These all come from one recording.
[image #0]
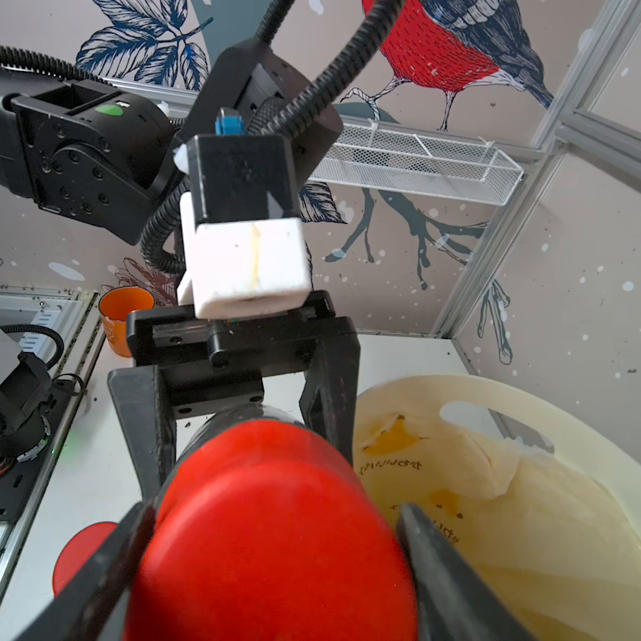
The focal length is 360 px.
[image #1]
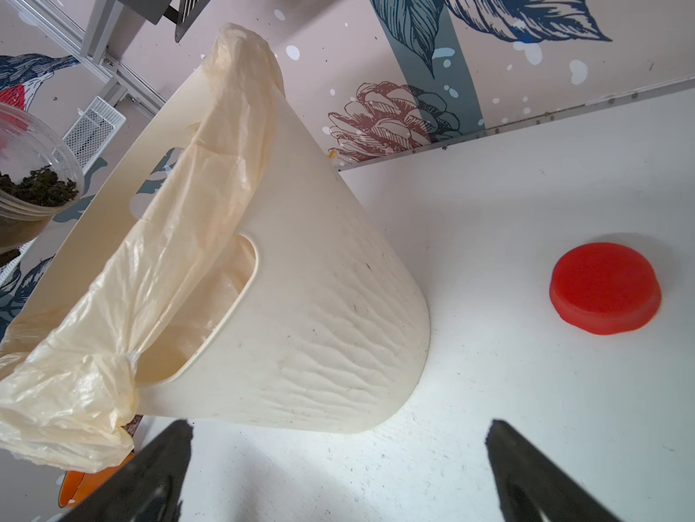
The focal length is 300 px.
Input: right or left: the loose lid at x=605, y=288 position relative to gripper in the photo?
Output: right
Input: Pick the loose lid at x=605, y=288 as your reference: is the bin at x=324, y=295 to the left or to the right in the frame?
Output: left
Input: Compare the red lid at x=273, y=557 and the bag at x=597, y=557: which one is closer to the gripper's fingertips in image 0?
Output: red lid
